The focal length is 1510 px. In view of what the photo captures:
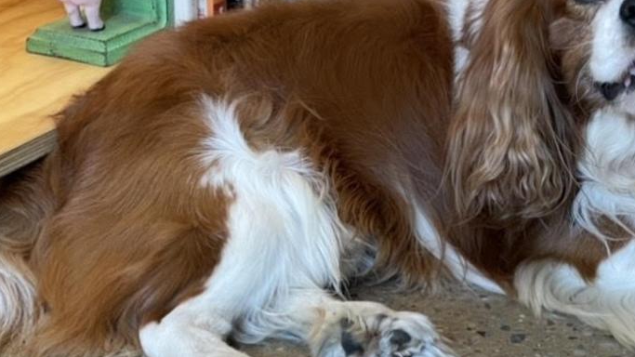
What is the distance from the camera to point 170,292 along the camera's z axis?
1.99 m

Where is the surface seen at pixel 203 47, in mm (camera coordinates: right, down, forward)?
(-163, -187, 2160)

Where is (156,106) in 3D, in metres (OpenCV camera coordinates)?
(-0.22, -0.10, 2.08)

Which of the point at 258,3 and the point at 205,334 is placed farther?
the point at 258,3

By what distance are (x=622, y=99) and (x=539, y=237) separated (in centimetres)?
26

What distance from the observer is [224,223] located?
201 centimetres

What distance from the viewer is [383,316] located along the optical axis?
1999 millimetres

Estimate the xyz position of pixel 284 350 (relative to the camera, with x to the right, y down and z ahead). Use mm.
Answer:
(-44, 234, 2058)

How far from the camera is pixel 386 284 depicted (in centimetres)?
225

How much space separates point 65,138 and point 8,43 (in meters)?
0.47

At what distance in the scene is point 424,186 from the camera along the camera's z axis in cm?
217

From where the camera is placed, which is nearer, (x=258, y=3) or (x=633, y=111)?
(x=633, y=111)

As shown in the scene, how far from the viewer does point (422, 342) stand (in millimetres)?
1982

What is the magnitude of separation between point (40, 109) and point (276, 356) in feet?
1.84

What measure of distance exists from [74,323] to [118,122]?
0.94 feet

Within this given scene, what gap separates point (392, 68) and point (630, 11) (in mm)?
386

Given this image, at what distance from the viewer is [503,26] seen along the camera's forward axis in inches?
80.0

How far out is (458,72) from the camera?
217 centimetres

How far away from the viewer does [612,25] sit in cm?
194

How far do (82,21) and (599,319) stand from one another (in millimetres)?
1000
